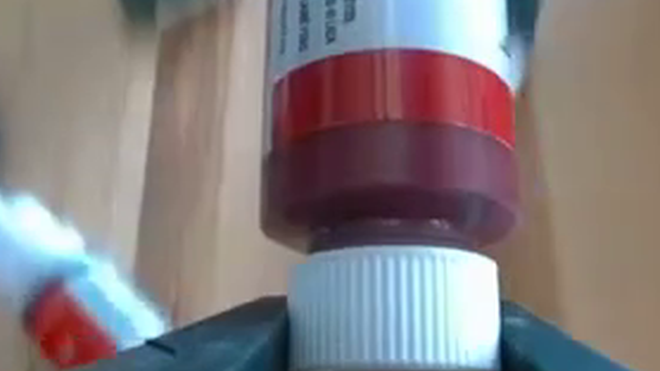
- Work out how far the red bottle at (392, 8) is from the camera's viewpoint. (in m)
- 0.097 m.
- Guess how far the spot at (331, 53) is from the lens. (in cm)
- 9.7 cm.
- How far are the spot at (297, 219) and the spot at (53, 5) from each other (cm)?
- 12.1 cm.
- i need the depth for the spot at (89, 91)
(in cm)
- 17.7 cm.
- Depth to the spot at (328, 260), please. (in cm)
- 9.3 cm.
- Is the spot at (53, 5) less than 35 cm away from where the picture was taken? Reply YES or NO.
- YES.
